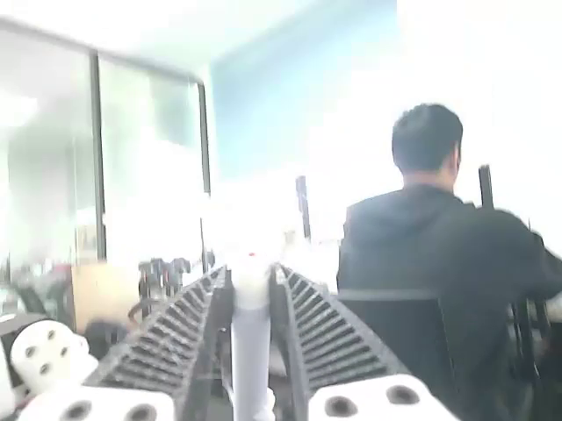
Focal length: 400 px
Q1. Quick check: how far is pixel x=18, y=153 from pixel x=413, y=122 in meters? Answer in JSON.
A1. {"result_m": 2.61}

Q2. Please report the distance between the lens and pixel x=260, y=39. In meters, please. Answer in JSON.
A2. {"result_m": 3.19}

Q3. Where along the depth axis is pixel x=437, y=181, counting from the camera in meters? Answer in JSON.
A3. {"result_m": 0.91}

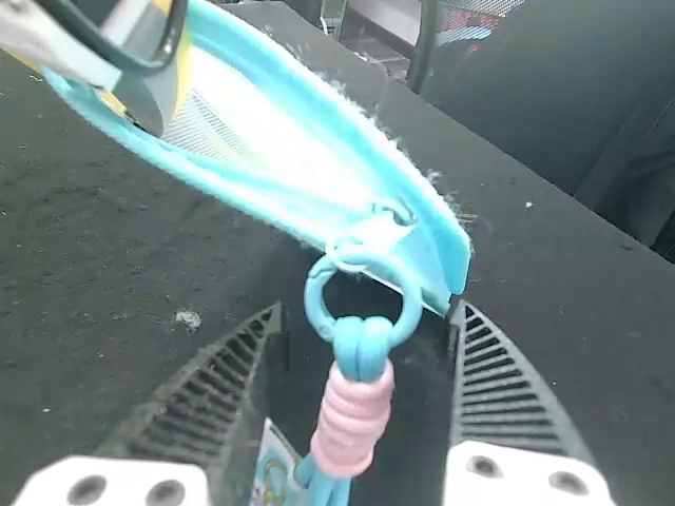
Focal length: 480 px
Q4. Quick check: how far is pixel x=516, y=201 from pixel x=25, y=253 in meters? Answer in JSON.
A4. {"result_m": 0.35}

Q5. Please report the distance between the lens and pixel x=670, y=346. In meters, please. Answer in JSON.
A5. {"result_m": 0.31}

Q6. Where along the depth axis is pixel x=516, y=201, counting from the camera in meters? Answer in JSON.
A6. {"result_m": 0.40}

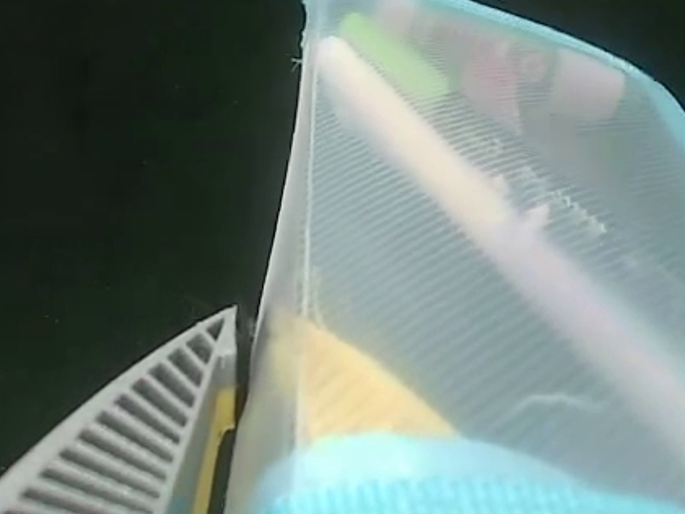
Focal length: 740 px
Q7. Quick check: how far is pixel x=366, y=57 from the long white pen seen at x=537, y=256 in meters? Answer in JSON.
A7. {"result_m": 0.08}

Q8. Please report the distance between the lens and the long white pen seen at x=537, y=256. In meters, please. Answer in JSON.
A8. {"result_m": 0.22}

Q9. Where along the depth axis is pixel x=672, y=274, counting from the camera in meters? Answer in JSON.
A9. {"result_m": 0.22}

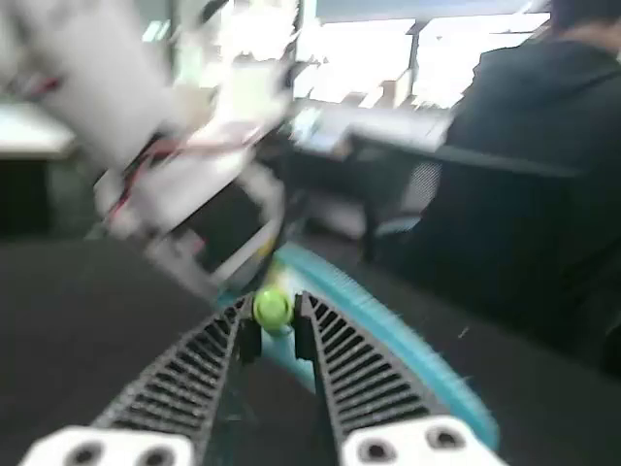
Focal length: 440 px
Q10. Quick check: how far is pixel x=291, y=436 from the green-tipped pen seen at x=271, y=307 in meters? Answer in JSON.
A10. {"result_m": 0.23}

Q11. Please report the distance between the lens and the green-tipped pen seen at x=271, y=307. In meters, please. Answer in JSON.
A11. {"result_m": 0.12}

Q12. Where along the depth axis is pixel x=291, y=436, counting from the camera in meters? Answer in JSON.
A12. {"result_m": 0.31}

